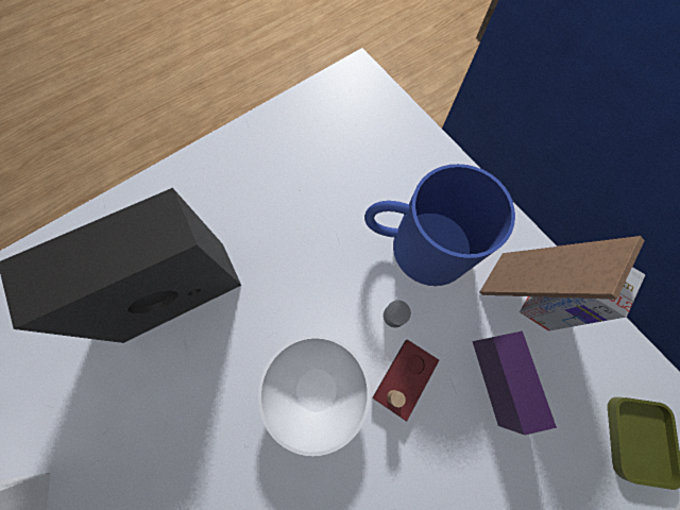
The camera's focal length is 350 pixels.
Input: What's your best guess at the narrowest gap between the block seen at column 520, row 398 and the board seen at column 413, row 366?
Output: 41 mm
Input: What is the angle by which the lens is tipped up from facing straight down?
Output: 18 degrees
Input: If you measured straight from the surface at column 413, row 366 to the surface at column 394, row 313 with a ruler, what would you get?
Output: 53 mm
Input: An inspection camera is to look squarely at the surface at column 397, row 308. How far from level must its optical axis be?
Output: 90 degrees
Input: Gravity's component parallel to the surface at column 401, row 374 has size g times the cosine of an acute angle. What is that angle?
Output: 89 degrees
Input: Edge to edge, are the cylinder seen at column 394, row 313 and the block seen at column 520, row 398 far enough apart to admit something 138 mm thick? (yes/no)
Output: no
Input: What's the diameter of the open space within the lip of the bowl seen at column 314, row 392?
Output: 91 mm
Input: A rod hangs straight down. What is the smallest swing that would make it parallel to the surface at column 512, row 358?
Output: 90 degrees
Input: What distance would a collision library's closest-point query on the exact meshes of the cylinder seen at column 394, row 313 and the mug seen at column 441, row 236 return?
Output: 32 mm
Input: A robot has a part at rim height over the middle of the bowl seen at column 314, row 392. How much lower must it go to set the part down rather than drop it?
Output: 35 mm
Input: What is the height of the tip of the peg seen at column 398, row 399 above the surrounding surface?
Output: 23 mm
